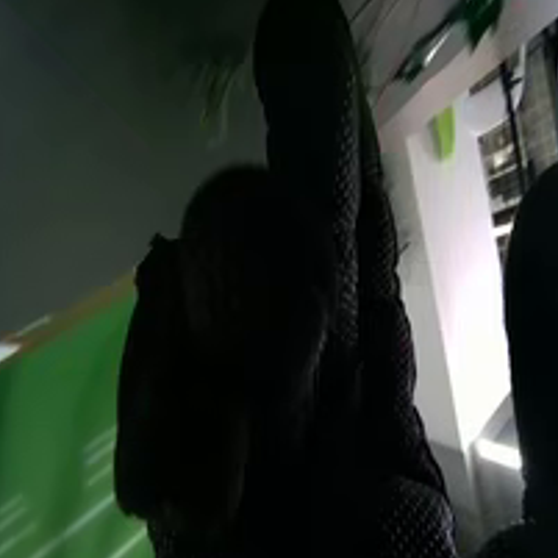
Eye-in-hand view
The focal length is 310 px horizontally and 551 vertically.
- Is the point at (476, 18) at a shallower depth than the point at (420, 65)?
= yes
- How far is the point at (412, 301) from me, looking through this camera, in mm? No need to be exact.
= 2797
- Can you tell how far the point at (465, 9) is from the camera, in mm? No need to be exact.
= 201
